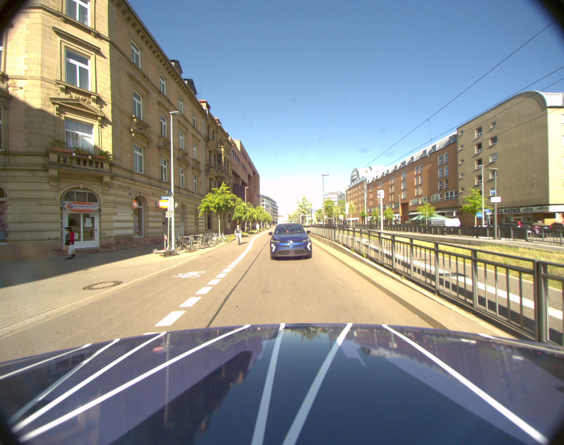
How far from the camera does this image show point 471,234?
14.6 metres

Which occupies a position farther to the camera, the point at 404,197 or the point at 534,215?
the point at 404,197

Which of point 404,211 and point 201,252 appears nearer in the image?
point 201,252

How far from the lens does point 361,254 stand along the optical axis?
7.83 metres

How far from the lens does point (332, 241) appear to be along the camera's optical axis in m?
11.2

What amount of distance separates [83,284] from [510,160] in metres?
47.5

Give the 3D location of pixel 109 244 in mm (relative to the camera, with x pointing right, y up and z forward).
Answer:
(-10272, -1156, 11743)

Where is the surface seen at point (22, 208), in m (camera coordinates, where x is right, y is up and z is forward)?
(-12.90, 0.78, 9.81)

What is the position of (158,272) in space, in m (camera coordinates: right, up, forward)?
(-4.70, -1.80, 7.45)

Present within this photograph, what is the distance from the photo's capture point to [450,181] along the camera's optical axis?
40963 mm

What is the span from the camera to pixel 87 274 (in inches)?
289

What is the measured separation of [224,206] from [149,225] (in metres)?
8.71

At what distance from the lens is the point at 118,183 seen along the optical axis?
12.4m

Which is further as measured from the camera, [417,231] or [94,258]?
[417,231]

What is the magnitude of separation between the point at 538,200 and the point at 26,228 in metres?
49.4

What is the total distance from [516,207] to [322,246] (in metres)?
35.8

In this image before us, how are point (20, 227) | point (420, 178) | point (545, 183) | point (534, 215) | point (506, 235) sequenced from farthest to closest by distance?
point (420, 178)
point (534, 215)
point (545, 183)
point (506, 235)
point (20, 227)

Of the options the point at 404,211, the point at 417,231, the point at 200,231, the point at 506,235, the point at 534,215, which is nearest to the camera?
the point at 506,235

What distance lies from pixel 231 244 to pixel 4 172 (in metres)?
12.9

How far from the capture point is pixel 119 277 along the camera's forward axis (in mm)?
6815

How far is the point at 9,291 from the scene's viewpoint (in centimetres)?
557

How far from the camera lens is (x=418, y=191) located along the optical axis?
176 ft

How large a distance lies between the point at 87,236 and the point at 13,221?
3890 mm
